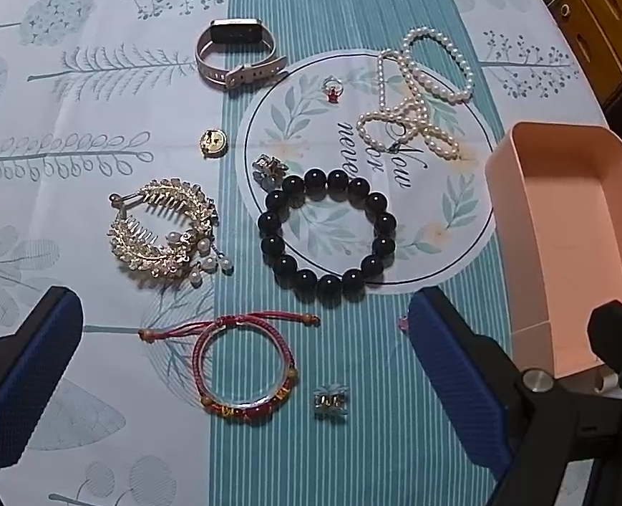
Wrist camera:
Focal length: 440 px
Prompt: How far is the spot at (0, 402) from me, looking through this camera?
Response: The camera is 6.6cm from the spot at (0, 402).

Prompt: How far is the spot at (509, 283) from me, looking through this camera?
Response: The camera is 29.1cm from the spot at (509, 283).

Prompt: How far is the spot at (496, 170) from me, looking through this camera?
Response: The camera is 30.5cm from the spot at (496, 170).

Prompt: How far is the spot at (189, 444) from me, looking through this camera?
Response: The camera is 24.5cm from the spot at (189, 444).

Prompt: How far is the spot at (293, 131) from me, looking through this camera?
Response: The camera is 31.7cm from the spot at (293, 131).

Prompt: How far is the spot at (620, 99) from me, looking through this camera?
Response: The camera is 81.7cm from the spot at (620, 99).

